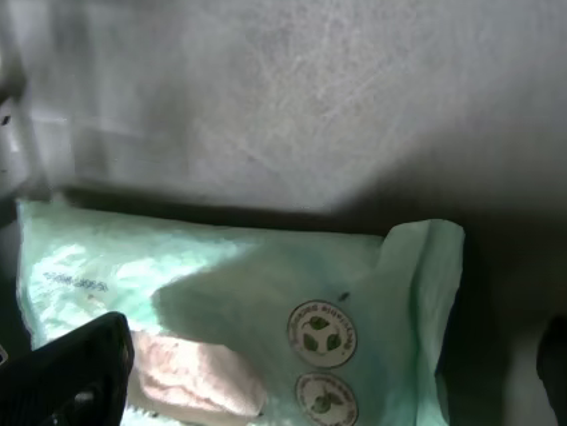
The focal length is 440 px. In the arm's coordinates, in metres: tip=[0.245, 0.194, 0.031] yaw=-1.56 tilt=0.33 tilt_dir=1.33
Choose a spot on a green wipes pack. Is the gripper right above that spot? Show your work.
Green wipes pack: pixel (287, 321)
Going straight down, the gripper lands at: (329, 339)
Gap right in the picture ≈ -0.007 m
Gap up in the picture ≈ 0.007 m
Picture right, in the arm's axes = (cos(yaw), sin(yaw)) = (cos(-1.56), sin(-1.56)) = (0.011, -1.000)
Picture up, in the arm's axes = (-sin(yaw), cos(yaw)) = (1.000, 0.011)
Move = gap right · picture right + gap up · picture up = -0.007 · (0.011, -1.000) + 0.007 · (1.000, 0.011) = (0.007, 0.007) m
Goal = tip + move = (0.245, 0.194) + (0.007, 0.007) = (0.252, 0.201) m
Length of the move = √(0.007² + 0.007²) = 0.010 m
Lined up (within 0.02 m)? 0.010 < 0.02, so yes
